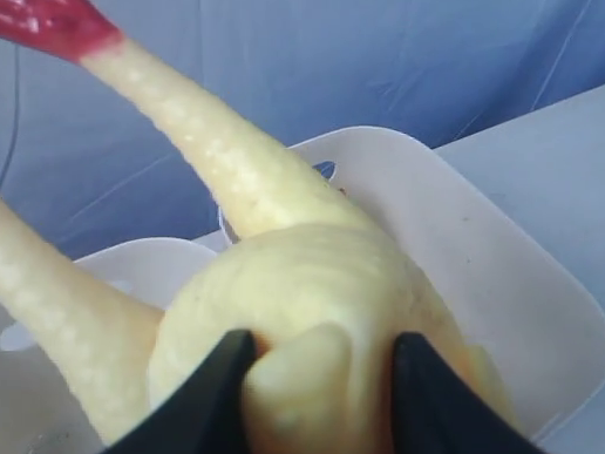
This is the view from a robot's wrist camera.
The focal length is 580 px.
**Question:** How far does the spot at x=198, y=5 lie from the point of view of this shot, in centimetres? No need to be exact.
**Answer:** 52 cm

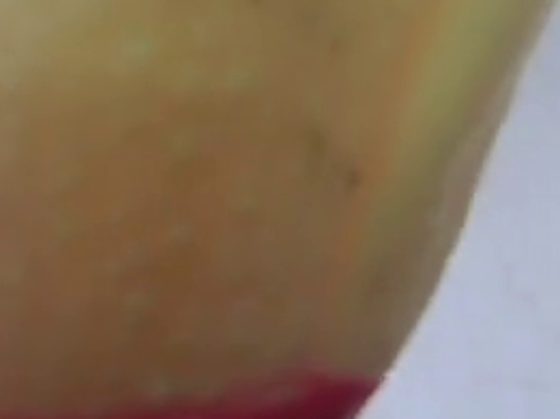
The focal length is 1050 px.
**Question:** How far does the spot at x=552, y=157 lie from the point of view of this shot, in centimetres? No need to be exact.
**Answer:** 16 cm

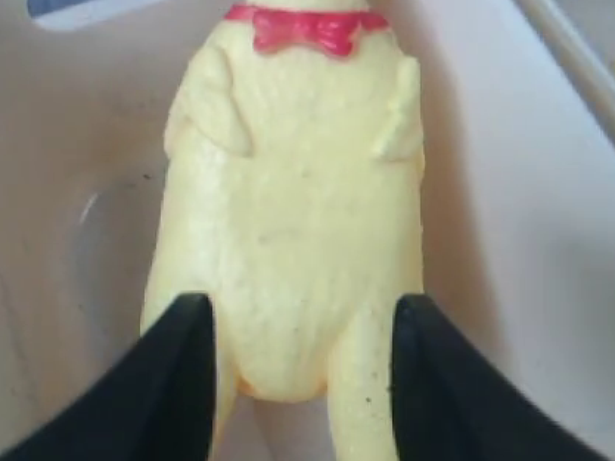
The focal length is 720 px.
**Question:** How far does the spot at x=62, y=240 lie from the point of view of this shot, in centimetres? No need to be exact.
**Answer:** 31 cm

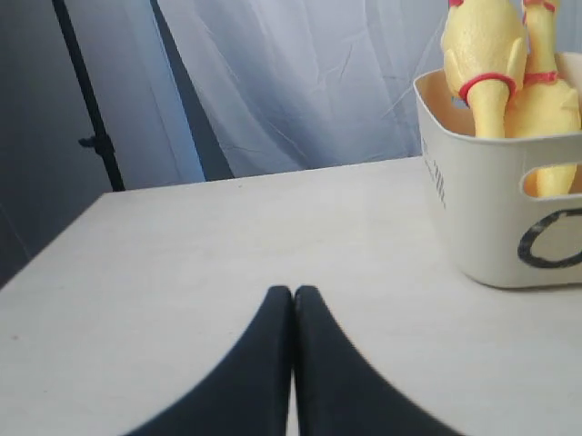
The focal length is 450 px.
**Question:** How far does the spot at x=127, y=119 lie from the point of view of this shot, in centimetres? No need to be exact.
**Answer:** 110 cm

